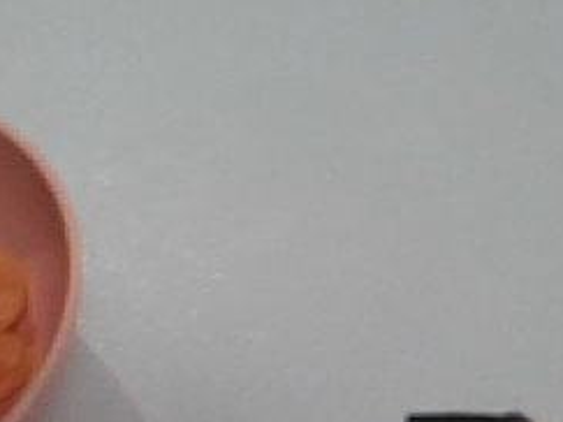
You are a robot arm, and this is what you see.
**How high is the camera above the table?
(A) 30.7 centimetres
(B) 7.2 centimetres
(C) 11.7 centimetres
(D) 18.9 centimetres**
A

